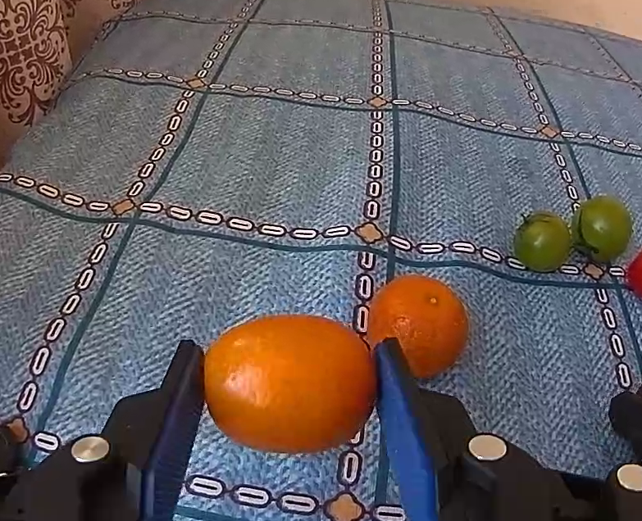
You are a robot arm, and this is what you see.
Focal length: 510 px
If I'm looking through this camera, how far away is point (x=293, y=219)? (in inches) 10 inches from the camera.
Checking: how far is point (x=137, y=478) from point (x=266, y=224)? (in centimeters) I'd say 18 centimeters.
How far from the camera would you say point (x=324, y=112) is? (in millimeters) Maybe 318 millimeters.
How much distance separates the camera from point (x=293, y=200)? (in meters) That's 0.26 meters.
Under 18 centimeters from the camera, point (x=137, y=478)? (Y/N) Y
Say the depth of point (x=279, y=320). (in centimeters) Depth: 11 centimeters.
